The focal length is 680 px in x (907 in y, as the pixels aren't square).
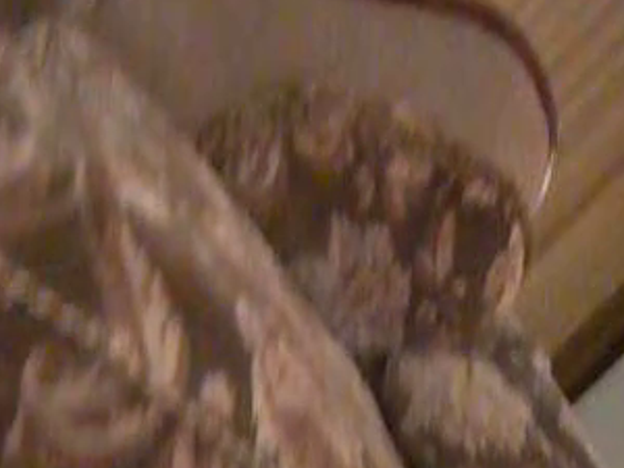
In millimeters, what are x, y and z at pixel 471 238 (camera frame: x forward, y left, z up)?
(1558, -372, -8)

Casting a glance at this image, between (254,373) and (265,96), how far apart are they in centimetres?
69.8

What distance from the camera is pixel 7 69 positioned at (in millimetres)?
673

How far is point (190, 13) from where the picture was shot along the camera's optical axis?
138.5 centimetres

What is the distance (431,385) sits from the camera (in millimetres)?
1380

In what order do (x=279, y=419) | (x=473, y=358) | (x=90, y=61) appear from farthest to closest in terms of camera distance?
(x=473, y=358) > (x=90, y=61) > (x=279, y=419)

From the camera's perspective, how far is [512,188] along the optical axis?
63.09 inches

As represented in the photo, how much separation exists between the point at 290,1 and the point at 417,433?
74.7 cm

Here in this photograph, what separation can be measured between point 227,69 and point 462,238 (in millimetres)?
589

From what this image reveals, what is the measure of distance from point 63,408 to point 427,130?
103.5 cm

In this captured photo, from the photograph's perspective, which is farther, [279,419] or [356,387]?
[356,387]

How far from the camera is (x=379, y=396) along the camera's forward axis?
1.41 m

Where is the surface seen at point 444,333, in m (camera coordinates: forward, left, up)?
(1.569, -0.313, -0.177)

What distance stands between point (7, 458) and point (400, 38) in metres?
1.22

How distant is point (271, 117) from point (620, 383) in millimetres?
1847

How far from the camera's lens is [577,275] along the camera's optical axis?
2.89 m

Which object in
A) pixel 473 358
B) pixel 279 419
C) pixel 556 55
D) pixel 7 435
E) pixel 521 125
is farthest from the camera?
pixel 556 55

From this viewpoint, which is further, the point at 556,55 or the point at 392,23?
the point at 556,55

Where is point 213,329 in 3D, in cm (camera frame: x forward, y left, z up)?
(75.7, 10.8, -8.1)

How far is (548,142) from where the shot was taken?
1.90m

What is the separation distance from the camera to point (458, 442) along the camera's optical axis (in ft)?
4.17

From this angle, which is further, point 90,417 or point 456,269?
point 456,269

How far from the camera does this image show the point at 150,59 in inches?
52.71
